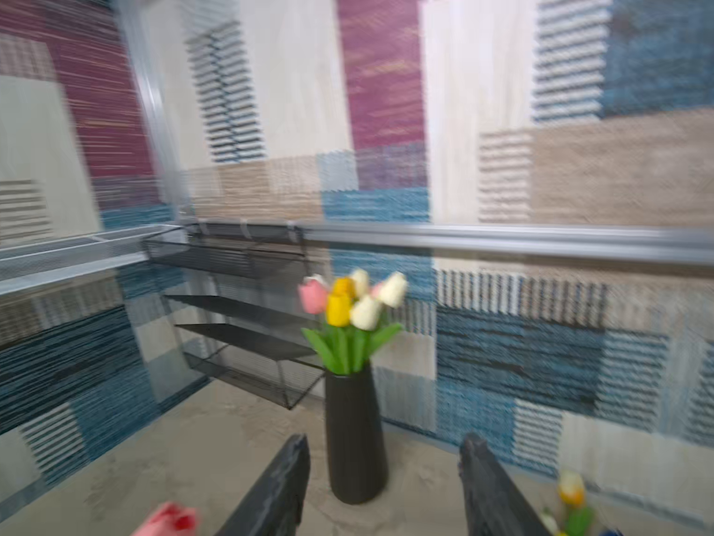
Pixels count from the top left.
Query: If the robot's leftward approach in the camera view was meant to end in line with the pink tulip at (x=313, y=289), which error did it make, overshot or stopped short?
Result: stopped short
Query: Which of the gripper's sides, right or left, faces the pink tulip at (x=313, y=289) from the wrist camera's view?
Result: left
